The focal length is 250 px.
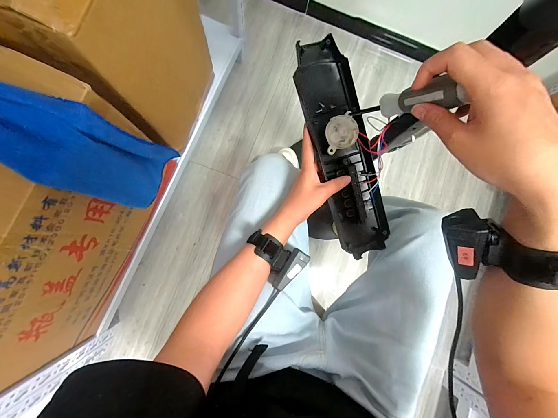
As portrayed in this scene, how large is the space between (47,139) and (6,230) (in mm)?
142

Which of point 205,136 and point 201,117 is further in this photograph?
point 205,136

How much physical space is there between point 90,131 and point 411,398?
0.666 meters

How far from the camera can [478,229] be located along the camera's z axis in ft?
0.735

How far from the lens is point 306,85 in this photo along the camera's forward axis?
416mm

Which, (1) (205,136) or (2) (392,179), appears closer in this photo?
(1) (205,136)

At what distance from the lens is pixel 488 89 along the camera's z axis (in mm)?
187

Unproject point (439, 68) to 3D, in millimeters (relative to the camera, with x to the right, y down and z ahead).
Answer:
(134, -118, 211)

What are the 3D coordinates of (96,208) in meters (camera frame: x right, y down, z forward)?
(-0.381, 0.000, 0.528)

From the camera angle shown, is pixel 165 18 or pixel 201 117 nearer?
pixel 165 18

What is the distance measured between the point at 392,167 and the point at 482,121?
1.000m

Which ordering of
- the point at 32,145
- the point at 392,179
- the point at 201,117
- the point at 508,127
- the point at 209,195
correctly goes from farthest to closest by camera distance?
the point at 392,179 → the point at 209,195 → the point at 201,117 → the point at 32,145 → the point at 508,127

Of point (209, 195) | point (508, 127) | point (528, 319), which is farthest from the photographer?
point (209, 195)

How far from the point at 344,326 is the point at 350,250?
0.438ft

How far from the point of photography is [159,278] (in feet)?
3.150

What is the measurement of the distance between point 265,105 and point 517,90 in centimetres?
97.7

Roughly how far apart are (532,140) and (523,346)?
19.6 centimetres

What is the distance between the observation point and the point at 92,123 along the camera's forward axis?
1.346 feet

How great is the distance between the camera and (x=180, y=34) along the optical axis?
1.927 feet

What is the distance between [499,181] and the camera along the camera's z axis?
7.83 inches

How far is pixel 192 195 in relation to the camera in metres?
0.982

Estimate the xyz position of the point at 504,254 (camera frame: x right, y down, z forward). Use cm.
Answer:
(20.3, 4.1, 22.7)

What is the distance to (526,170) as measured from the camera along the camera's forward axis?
7.21 inches
